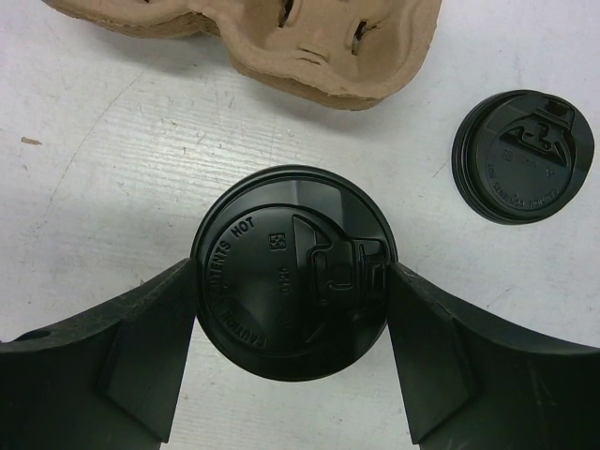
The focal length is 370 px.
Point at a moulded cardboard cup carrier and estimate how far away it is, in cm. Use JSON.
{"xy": [309, 42], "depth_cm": 21.4}
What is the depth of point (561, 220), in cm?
25.6
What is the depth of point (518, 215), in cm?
24.1
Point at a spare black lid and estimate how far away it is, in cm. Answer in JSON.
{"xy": [522, 155], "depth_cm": 23.6}
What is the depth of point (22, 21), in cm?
22.5
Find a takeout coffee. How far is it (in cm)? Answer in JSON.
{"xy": [282, 272], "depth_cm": 14.3}
